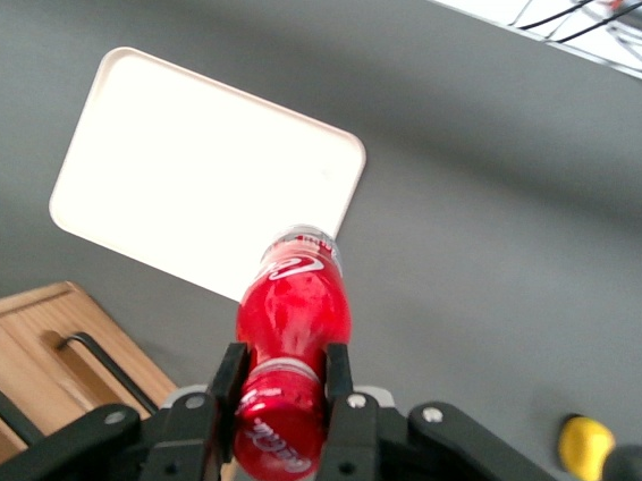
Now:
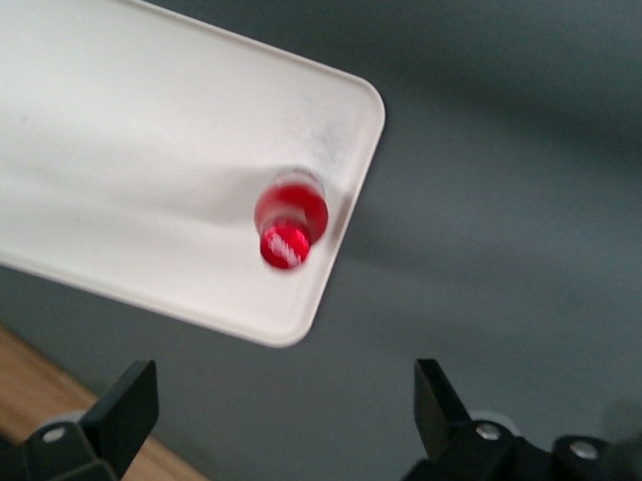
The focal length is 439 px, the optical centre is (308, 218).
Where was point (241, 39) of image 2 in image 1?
[269, 105]
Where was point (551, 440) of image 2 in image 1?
[490, 415]
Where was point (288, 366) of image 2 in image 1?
hidden
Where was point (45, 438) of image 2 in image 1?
on the gripper
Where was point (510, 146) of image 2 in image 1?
[449, 183]
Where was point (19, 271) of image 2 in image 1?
[104, 252]
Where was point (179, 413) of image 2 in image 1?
[203, 370]
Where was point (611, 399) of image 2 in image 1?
[536, 383]
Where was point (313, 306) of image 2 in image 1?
hidden
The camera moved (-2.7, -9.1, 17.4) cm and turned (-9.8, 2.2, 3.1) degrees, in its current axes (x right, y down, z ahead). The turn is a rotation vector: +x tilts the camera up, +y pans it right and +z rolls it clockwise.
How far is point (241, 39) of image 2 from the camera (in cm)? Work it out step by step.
In image 1: (269, 105)
Lens distortion: small
Corrected for the turn = (269, 105) rotated by (9.8, -2.2, -3.1) degrees = (240, 23)
Parallax in y = 23 − 39 = -16 px
Pixels from centre = 23 − 218 = -195 px
Depth = (focal length × move down − pixels from centre × move ahead) ÷ parallax = (439 × (-9.1) − (-195) × 17.4) ÷ (-16) = (-3994.9 − (-3393)) ÷ (-16) = -601.9 ÷ (-16) = 37.6 cm
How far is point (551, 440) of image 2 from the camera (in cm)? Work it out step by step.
In image 1: (490, 415)
Lens distortion: small
Corrected for the turn = (490, 415) rotated by (9.8, -2.2, -3.1) degrees = (469, 320)
Parallax in y = 320 − 440 = -120 px
Pixels from centre = 320 − 218 = 102 px
Depth = (focal length × move down − pixels from centre × move ahead) ÷ parallax = (439 × (-9.1) − 102 × 17.4) ÷ (-120) = (-3994.9 − 1774.8) ÷ (-120) = -5769.7 ÷ (-120) = 48.1 cm
